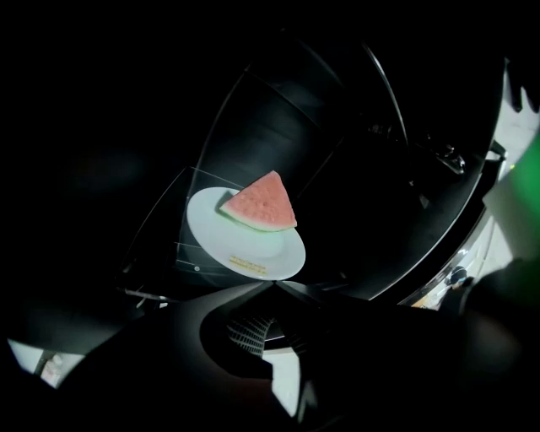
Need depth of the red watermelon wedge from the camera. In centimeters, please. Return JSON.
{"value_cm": 14.4}
